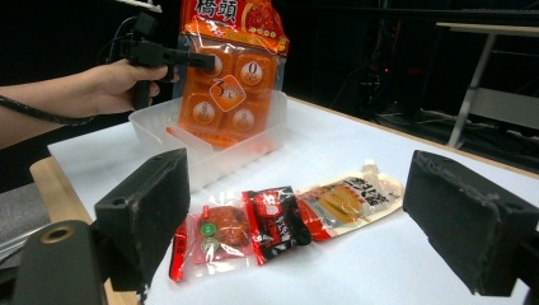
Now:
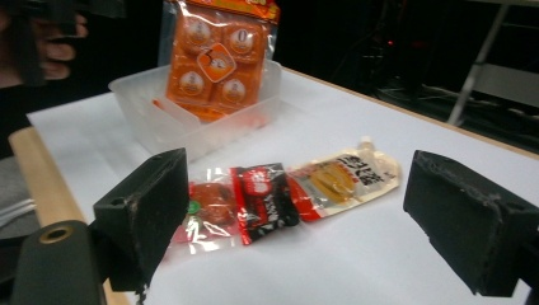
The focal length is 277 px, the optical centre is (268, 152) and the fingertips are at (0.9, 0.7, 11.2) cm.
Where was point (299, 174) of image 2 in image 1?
[308, 196]
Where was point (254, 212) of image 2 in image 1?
[267, 233]
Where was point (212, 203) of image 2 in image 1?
[227, 226]
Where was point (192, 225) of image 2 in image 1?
[209, 247]
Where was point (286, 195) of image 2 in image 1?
[297, 216]
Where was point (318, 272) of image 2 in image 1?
[331, 290]
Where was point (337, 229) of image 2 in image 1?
[347, 248]
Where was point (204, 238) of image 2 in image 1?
[220, 259]
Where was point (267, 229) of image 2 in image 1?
[280, 249]
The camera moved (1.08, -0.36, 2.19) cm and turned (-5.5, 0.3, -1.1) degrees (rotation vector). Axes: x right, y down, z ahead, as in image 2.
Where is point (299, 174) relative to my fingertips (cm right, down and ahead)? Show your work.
Same point in image 1: (308, 196)
Lens distortion: small
Corrected for the turn = (308, 196) rotated by (5.5, -0.3, 1.1) degrees = (306, 170)
Parallax in x = 306 - 299 = 7 px, too small to triangulate
Depth ≈ 34.8 cm
Right of the camera ≈ 3.8 cm
Down from the camera ≈ 2.9 cm
Offset = (right, down, depth) - fingertips = (3.8, 2.9, 34.8) - (0.9, 0.7, 11.2) = (2.9, 2.2, 23.6) cm
If I closed now, would that point be between the fingertips? no
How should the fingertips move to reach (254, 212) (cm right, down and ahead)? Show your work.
Same point in image 1: (267, 233)
Lens distortion: small
Corrected for the turn = (267, 233) rotated by (5.5, -0.3, 1.1) degrees = (264, 205)
Parallax in x = 264 - 254 = 10 px
Pixels from centre = 264 - 268 = -4 px
Depth = (focal length × move right - pixels from centre × move ahead) / parallax = (277 × 1.08 - (-4) × 2.19) / 10 = (299.16 - (-8.76)) / 10 = 307.92 / 10 = 30.8 cm
Right of the camera = (x - centre x) × depth / focal length = (254 - 268) × 30.8 / 277 = -1.6 cm
Down from the camera = (y - centre y) × depth / focal length = (212 - 152) × 30.8 / 277 = 6.7 cm
Offset = (right, down, depth) - fingertips = (-1.6, 6.7, 30.8) - (0.9, 0.7, 11.2) = (-2.5, 6.0, 19.6) cm
If I closed now, would that point be between the fingertips? no
